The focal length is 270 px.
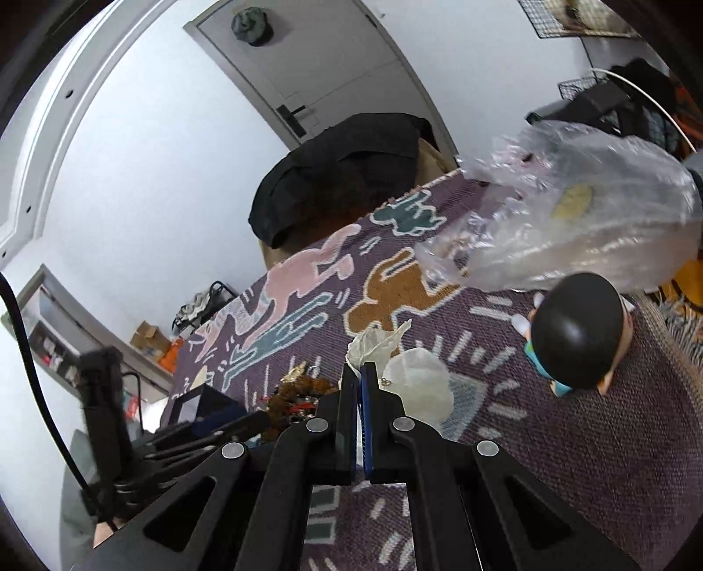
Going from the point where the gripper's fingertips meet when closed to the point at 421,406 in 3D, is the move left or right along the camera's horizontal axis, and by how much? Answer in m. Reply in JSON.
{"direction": "right", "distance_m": 0.038}

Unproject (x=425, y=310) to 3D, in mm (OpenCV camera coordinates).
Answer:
(70, 8, 267)

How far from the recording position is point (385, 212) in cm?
41.6

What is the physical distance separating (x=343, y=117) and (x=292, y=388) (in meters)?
1.550

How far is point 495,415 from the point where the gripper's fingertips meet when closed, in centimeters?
11.5

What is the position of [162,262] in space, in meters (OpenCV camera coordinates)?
(-1.504, -0.315, 1.698)

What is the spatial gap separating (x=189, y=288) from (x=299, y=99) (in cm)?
160.9

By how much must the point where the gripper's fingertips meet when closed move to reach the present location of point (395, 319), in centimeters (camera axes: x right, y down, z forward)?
(4.0, -1.9, 15.4)

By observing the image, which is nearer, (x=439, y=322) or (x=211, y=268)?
(x=439, y=322)

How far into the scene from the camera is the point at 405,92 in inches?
47.72

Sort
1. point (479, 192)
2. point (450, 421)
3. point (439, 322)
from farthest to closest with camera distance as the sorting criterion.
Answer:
1. point (479, 192)
2. point (439, 322)
3. point (450, 421)

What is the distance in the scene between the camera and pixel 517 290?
21.6 cm

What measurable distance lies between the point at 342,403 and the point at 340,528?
15.8cm

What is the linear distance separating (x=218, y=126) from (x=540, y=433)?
1.824 m

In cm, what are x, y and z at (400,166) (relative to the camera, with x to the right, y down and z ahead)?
(9.4, -28.2, 50.8)

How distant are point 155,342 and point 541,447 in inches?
111.58

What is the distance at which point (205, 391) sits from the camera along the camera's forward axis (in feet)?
1.001

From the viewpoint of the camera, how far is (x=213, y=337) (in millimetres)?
538

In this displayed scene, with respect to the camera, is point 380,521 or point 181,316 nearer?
point 380,521

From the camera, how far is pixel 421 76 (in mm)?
1100

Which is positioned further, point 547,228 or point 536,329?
point 547,228

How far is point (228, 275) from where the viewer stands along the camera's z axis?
73.94 inches

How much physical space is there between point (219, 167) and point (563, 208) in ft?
5.774

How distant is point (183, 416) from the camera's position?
0.336m

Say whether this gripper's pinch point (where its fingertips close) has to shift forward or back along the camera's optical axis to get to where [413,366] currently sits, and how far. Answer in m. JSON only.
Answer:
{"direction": "forward", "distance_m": 0.042}

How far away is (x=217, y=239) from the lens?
168.2 centimetres

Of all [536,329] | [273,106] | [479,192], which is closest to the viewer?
[536,329]
